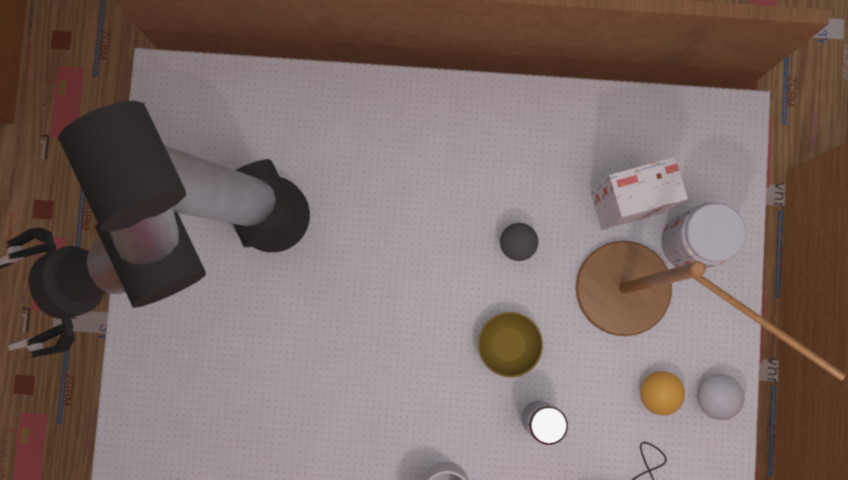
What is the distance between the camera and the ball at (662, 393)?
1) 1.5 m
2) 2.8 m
1)
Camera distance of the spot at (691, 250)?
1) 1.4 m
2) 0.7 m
1)
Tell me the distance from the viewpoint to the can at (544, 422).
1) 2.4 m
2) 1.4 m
2)
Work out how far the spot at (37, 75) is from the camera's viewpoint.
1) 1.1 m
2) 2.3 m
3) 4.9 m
2)
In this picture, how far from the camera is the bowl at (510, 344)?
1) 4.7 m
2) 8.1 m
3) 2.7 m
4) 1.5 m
4)
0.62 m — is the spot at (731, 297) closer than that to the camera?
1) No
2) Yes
1)
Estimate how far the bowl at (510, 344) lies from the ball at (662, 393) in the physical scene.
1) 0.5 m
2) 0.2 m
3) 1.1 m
2)
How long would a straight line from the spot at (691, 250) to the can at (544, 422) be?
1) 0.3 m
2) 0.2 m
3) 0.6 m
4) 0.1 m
1)
